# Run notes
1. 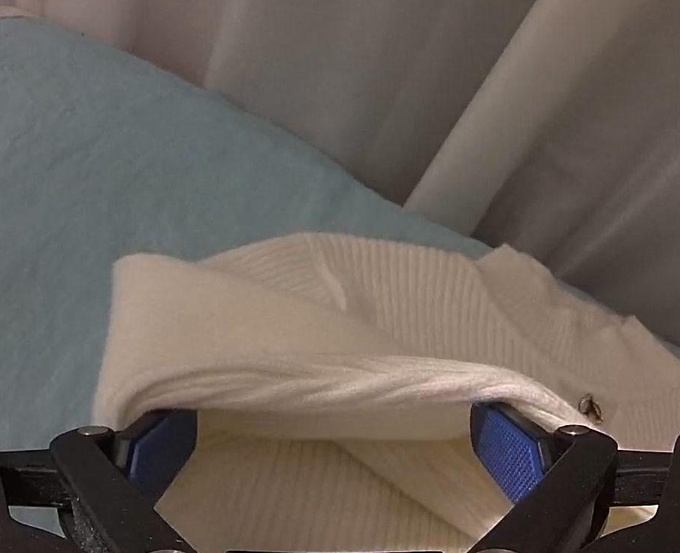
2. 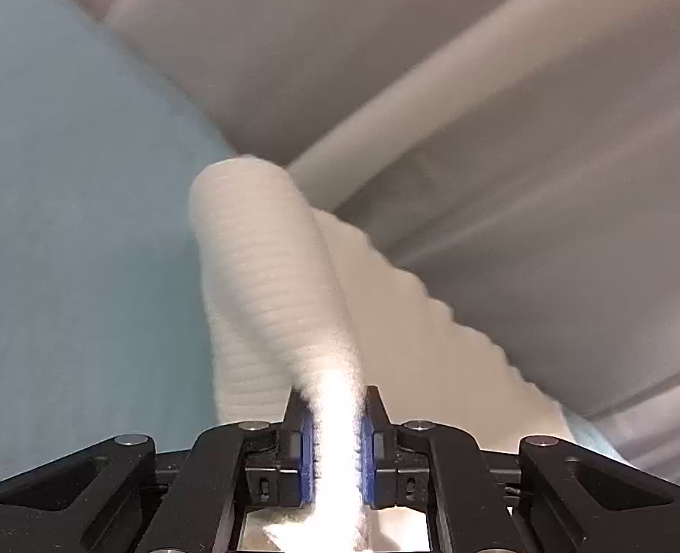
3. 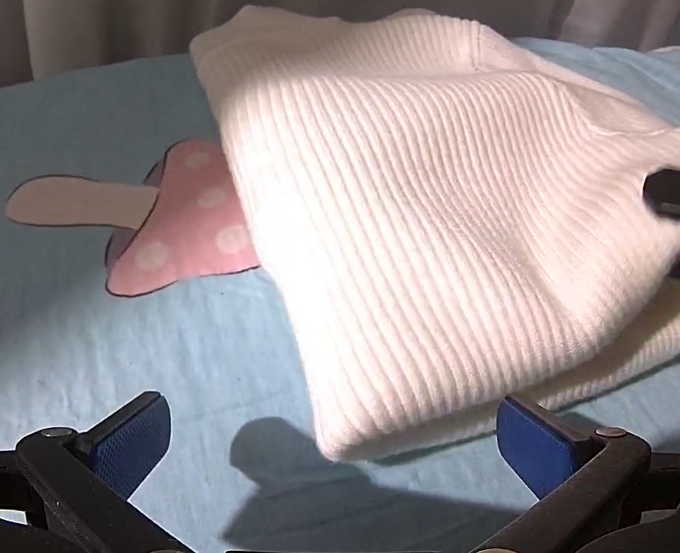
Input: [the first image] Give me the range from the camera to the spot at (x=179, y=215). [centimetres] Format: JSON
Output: {"estimate_cm": 27}
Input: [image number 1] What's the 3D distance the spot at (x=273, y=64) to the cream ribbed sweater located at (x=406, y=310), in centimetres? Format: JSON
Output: {"estimate_cm": 22}
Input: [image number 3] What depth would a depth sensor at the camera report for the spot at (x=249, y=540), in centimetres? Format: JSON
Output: {"estimate_cm": 15}
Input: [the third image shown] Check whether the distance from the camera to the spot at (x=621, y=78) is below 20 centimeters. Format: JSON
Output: {"estimate": false}
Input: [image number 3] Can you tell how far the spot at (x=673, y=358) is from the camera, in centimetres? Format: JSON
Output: {"estimate_cm": 21}
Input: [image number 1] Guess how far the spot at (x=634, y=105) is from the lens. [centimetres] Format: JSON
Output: {"estimate_cm": 34}
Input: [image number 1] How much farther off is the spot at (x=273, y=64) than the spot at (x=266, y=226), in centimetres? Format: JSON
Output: {"estimate_cm": 9}
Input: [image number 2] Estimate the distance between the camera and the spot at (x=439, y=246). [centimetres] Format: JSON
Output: {"estimate_cm": 49}
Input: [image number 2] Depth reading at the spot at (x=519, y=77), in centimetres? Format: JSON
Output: {"estimate_cm": 36}
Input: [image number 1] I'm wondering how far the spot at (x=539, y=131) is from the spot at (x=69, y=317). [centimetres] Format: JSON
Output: {"estimate_cm": 32}
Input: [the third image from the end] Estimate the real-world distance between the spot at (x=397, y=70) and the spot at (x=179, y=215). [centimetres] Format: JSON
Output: {"estimate_cm": 19}
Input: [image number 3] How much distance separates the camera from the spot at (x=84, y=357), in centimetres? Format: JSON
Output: {"estimate_cm": 19}
